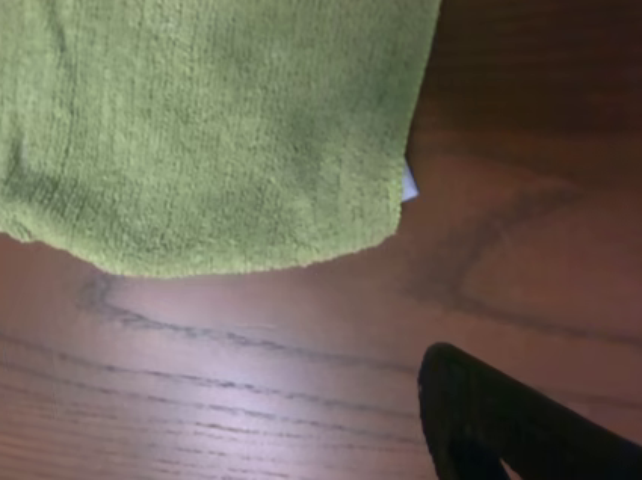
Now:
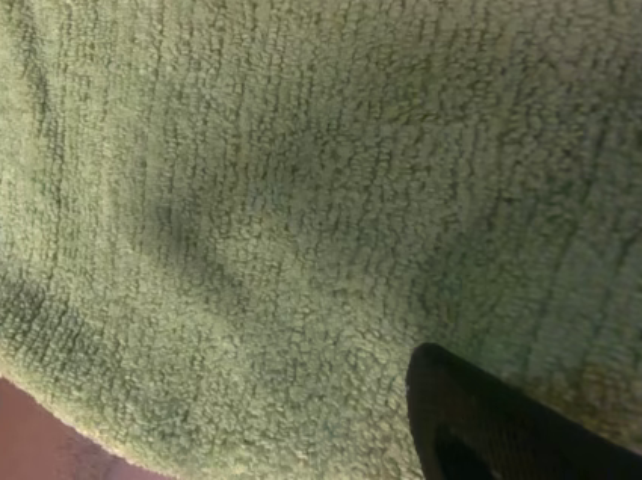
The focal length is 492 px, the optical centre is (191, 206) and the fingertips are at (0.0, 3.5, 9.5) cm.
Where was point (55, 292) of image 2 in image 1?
[67, 173]
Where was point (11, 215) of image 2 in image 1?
[34, 124]
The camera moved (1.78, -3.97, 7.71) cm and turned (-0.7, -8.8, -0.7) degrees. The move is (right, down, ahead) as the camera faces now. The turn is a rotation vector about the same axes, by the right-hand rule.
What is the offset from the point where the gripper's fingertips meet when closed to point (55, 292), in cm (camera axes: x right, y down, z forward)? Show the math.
Match in image 1: (67, 173)
Lens distortion: small
Corrected for the turn = (67, 173) rotated by (0.7, 8.8, 0.7) degrees = (145, 167)
Shift in y = 167 − 292 = -125 px
Pixels from centre = 167 − 206 = -39 px
Depth = (focal length × move down − pixels from centre × move ahead) ÷ shift = (492 × (-3.97) − (-39) × 7.71) ÷ (-125) = (-1953.24 − (-300.69)) ÷ (-125) = -1652.55 ÷ (-125) = 13.2 cm
Right of the camera = (x − centre x) × depth ÷ focal length = (55 − 191) × 13.2 ÷ 492 = -3.6 cm
Down from the camera = (y − centre y) × depth ÷ focal length = (292 − 206) × 13.2 ÷ 492 = 2.3 cm
From the fingertips = (right, down, depth) − fingertips = (-3.6, 2.3, 13.2) − (0.0, 3.5, 9.5) = (-3.6, -1.2, 3.7) cm
Between the fingers? no
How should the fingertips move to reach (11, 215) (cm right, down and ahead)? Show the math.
Match in image 1: (34, 124)
Lens distortion: small
Corrected for the turn = (34, 124) rotated by (0.7, 8.8, 0.7) degrees = (115, 119)
Shift in x = 115 − 11 = 104 px
Pixels from centre = 115 − 191 = -76 px
Depth = (focal length × move right − pixels from centre × move ahead) ÷ shift = (492 × 1.78 − (-76) × 7.71) ÷ 104 = (875.76 − (-585.96)) ÷ 104 = 1461.72 ÷ 104 = 14.1 cm
Right of the camera = (x − centre x) × depth ÷ focal length = (11 − 191) × 14.1 ÷ 492 = -5.2 cm
Down from the camera = (y − centre y) × depth ÷ focal length = (215 − 206) × 14.1 ÷ 492 = 0.3 cm
From the fingertips = (right, down, depth) − fingertips = (-5.2, 0.3, 14.1) − (0.0, 3.5, 9.5) = (-5.2, -3.2, 4.6) cm
Between the fingers? no
